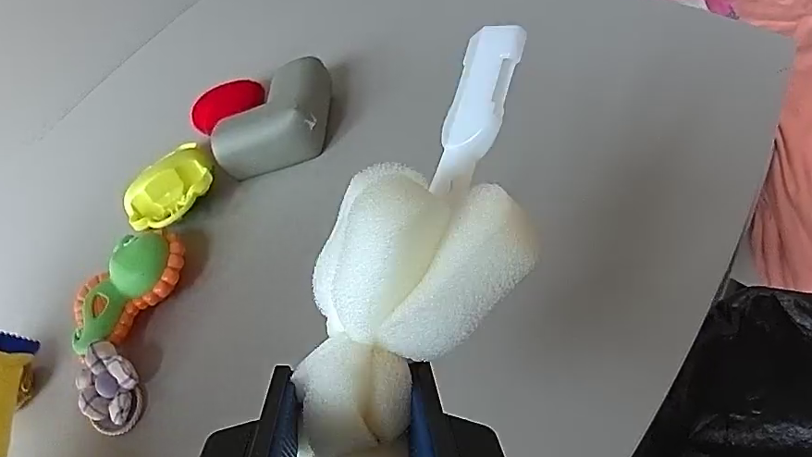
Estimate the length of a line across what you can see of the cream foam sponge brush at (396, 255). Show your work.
True size ≈ 3.8 cm
Edges: (335, 223), (491, 307)
Size in the image = √((491 − 335)² + (307 − 223)²) = 177 px
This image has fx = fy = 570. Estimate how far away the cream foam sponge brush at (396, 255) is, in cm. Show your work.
Depth = focal length × true size ÷ size in the image = 570 × 3.8 ÷ 177 = 12.2 cm
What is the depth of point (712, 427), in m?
0.327
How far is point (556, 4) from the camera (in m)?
0.318
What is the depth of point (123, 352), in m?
0.261
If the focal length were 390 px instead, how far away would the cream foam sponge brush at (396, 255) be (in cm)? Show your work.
Depth = focal length × true size ÷ size in the image = 390 × 3.8 ÷ 177 = 8.4 cm
